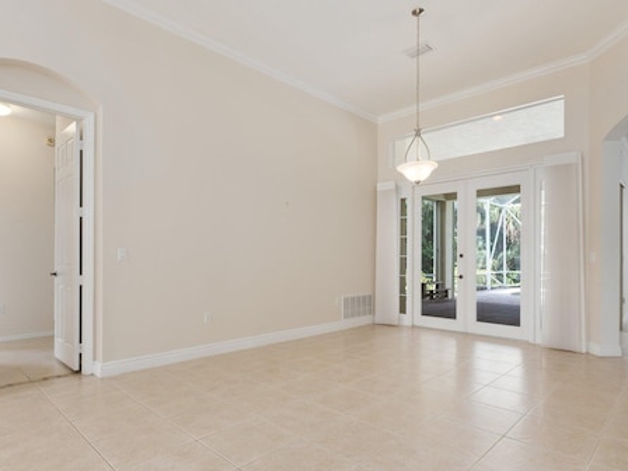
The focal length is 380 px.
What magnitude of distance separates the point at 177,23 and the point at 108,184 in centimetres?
201

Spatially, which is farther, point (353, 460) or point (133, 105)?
point (133, 105)

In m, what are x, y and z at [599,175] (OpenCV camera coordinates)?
(3.56, -0.74, 4.72)

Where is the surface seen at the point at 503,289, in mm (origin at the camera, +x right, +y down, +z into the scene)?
(3091, 885, 6107)

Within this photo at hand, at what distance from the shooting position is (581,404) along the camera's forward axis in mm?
3064

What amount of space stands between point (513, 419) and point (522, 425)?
0.10m

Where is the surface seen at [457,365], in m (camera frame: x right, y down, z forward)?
(1.63, 1.48, 4.24)

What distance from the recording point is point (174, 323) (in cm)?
440

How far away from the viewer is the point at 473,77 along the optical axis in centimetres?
564

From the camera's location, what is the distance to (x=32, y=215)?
616 centimetres

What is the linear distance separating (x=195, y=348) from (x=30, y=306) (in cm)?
330

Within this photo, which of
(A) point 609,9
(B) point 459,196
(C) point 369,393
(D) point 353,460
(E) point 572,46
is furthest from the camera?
(B) point 459,196

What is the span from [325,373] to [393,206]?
12.5 feet

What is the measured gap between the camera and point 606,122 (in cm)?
462

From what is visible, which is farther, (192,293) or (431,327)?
(431,327)

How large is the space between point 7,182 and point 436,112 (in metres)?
6.78

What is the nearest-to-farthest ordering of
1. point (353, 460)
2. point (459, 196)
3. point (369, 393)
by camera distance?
point (353, 460), point (369, 393), point (459, 196)

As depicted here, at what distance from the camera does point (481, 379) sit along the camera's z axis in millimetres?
3731

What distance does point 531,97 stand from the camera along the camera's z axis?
5434mm

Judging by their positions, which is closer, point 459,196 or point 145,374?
point 145,374

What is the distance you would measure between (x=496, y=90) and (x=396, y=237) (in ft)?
9.12

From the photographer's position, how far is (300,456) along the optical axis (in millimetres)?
2308

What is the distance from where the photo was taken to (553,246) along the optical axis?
16.4 feet
